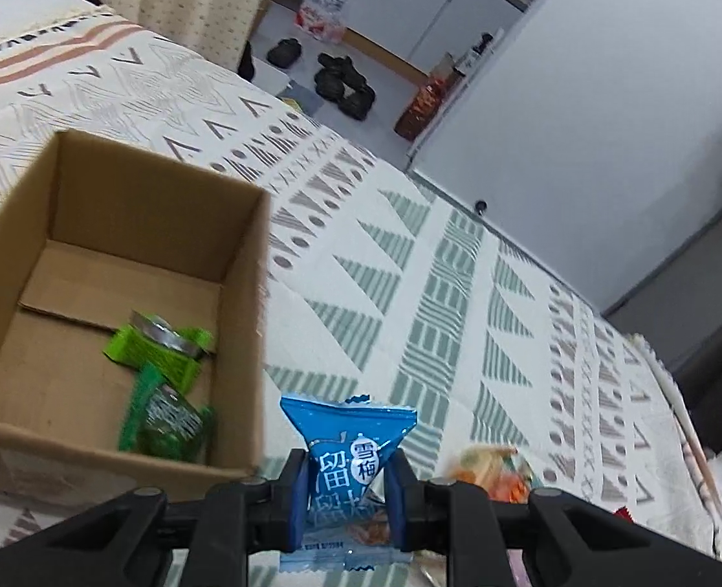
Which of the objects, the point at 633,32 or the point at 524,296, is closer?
the point at 524,296

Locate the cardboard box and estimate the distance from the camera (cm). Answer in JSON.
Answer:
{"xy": [96, 315], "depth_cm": 27.8}

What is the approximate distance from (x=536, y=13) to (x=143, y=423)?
1.47 m

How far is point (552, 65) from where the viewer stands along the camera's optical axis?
4.152 feet

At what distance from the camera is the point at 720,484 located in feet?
1.83

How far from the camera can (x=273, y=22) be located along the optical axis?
83.56 inches

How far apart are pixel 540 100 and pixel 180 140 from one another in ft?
4.02

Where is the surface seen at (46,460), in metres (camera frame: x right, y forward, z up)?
(-0.121, 0.148, -0.061)

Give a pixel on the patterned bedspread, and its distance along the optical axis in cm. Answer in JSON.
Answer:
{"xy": [419, 276], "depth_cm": 51.6}

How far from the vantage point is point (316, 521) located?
122 millimetres

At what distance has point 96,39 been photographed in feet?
1.73

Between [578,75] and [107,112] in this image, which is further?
[578,75]

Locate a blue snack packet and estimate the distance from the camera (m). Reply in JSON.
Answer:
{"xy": [348, 457], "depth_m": 0.131}

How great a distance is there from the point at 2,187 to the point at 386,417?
36.6 cm

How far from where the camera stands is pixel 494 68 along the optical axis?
1.34 metres

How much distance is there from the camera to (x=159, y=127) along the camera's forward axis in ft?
1.54

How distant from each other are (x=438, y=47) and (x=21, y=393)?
2.61m

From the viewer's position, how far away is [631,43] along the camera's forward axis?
113.3 cm

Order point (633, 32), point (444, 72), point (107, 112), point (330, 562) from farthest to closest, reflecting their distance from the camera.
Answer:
1. point (444, 72)
2. point (633, 32)
3. point (107, 112)
4. point (330, 562)

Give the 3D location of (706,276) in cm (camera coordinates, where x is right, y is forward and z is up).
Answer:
(110.2, 125.1, 8.8)
